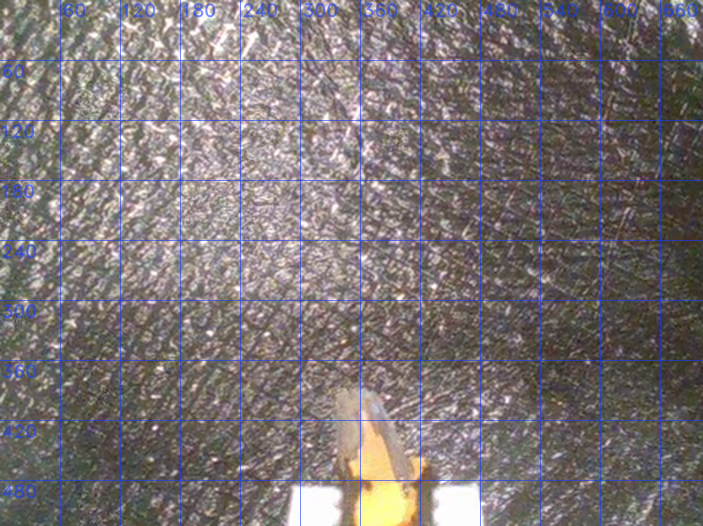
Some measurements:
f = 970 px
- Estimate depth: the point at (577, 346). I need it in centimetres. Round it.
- 35 centimetres.
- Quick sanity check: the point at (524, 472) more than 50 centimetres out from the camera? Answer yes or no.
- No.
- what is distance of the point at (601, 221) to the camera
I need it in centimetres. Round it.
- 36 centimetres.
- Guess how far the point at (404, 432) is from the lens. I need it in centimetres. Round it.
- 34 centimetres.
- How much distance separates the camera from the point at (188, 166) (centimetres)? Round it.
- 35 centimetres.
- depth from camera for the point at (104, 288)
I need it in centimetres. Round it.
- 34 centimetres.
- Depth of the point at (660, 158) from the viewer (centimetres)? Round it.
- 37 centimetres.
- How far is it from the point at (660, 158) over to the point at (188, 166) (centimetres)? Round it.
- 17 centimetres.
